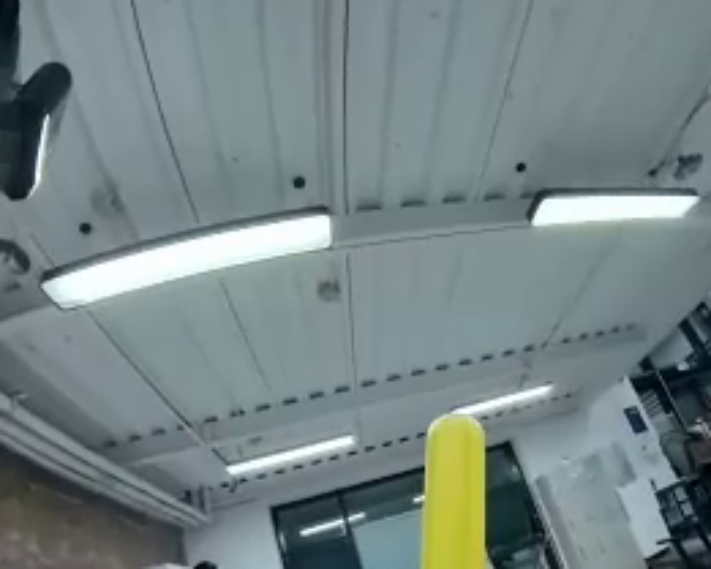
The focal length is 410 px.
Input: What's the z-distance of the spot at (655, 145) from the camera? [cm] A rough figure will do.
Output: Its depth is about 222 cm.
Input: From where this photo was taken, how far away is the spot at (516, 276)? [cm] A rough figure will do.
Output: About 304 cm.
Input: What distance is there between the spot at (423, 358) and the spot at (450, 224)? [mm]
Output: It's about 1774 mm.
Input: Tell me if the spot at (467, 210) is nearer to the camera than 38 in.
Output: no
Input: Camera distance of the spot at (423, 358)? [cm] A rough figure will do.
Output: The depth is 370 cm.
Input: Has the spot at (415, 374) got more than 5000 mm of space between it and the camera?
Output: no
